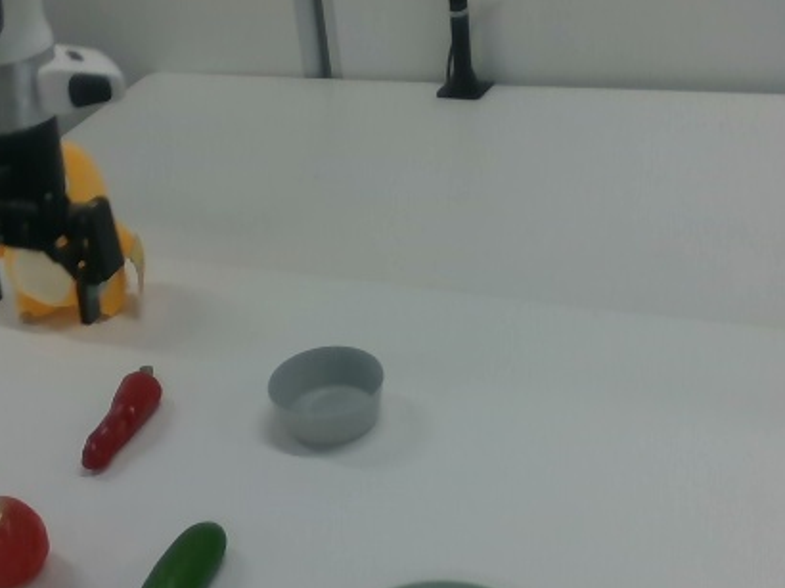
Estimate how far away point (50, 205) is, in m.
0.869
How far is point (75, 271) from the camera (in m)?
0.890
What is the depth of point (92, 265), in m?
0.881
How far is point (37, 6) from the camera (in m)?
0.810
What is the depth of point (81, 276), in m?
0.891
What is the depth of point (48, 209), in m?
0.870
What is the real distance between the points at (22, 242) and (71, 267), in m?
0.045
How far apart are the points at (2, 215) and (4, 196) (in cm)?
4.2
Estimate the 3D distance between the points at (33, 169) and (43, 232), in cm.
5.5
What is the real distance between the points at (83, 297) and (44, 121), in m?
0.137
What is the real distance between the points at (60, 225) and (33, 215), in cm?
2.2
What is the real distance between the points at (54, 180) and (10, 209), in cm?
4.7
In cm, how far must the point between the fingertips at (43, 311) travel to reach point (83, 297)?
5.6
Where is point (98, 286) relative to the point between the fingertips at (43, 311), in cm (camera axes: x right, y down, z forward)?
5.0, -1.9, -3.1
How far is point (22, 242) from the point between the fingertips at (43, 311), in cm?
6.9
